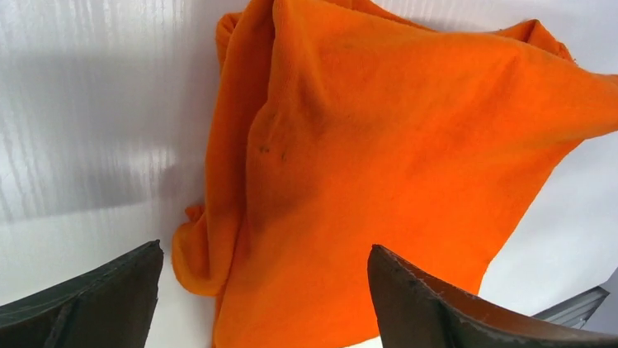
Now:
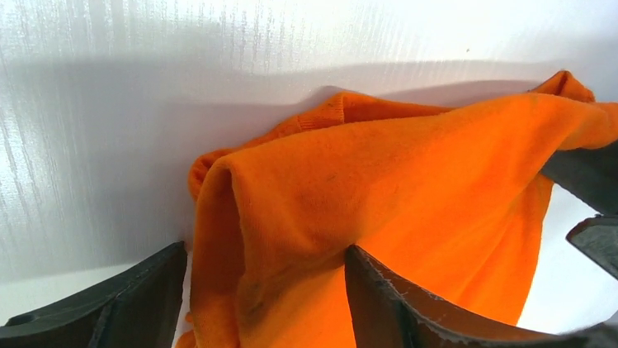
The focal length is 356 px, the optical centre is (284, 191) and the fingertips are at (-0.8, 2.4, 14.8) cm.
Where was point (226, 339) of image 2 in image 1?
[233, 202]
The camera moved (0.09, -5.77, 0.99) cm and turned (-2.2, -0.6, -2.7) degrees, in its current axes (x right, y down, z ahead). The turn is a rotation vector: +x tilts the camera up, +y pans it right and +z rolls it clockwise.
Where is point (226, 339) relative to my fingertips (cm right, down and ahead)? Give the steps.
Match in image 1: (233, 202)
Lens distortion: small
With the camera's turn undone = (233, 202) rotated by (2.2, 0.6, 2.7) degrees = (237, 186)
Disparity in y = 186 - 339 = -153 px
Pixels from centre = 186 - 191 = -5 px
Depth = (focal length * move down - pixels from centre * move ahead) / disparity = (356 * (-5.77) - (-5) * 0.99) / (-153) = (-2054.12 - (-4.95)) / (-153) = -2049.17 / (-153) = 13.4 cm
Right of the camera = (x - centre x) * depth / focal length = (226 - 284) * 13.4 / 356 = -2.2 cm
Down from the camera = (y - centre y) * depth / focal length = (339 - 191) * 13.4 / 356 = 5.6 cm
From the fingertips = (right, down, depth) - fingertips = (-2.2, 5.6, 13.4) - (-0.8, 2.4, 14.8) = (-1.4, 3.2, -1.4) cm
Would closing now pinch that exact spot? maybe
